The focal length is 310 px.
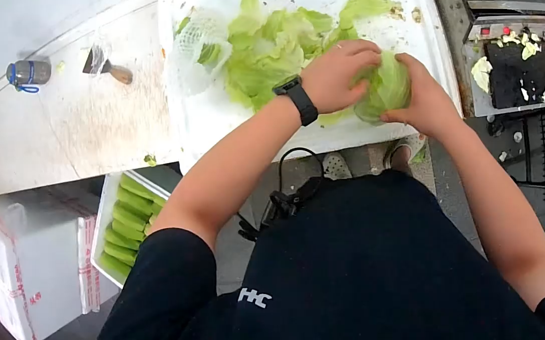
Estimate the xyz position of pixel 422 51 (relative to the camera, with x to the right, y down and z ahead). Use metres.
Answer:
(0.312, -0.247, 0.553)

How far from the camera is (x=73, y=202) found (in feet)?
4.059

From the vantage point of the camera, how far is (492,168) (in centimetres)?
31.6

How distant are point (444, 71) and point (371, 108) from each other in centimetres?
20.9

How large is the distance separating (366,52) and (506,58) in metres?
0.299

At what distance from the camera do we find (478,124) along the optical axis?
4.110ft

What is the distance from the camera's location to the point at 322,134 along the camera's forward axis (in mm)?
591

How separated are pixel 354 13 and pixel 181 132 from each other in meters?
0.451

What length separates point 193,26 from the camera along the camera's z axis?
1.819 feet

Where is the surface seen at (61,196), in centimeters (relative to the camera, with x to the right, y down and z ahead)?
(-98.4, 14.3, 117.4)

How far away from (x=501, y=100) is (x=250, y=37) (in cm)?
50.8

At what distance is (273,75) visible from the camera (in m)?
0.571

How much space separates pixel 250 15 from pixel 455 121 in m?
0.453

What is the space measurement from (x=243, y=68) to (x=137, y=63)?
337 mm

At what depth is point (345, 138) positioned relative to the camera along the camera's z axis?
1.874 ft

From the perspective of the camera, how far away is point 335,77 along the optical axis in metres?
0.408

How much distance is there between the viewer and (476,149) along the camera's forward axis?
1.107ft

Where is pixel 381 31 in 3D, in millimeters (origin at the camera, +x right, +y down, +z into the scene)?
(220, -282, 552)
